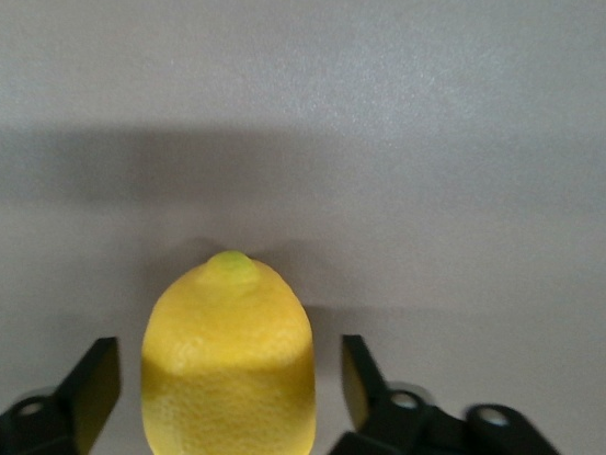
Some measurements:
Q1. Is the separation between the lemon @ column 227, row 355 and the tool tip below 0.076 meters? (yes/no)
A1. yes

